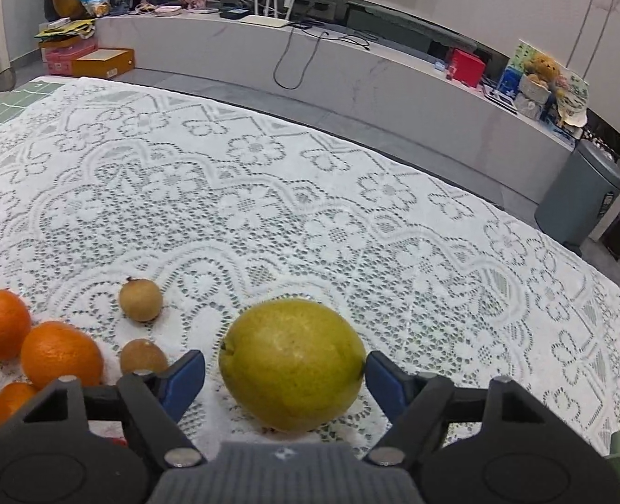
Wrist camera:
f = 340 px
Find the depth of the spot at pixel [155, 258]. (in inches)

8.9 in

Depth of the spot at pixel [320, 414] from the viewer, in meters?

0.134 m

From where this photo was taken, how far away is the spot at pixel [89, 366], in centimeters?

13.7 cm

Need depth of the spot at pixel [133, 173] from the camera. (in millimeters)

283 mm

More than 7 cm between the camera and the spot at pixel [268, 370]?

yep

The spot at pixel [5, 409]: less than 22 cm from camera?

yep

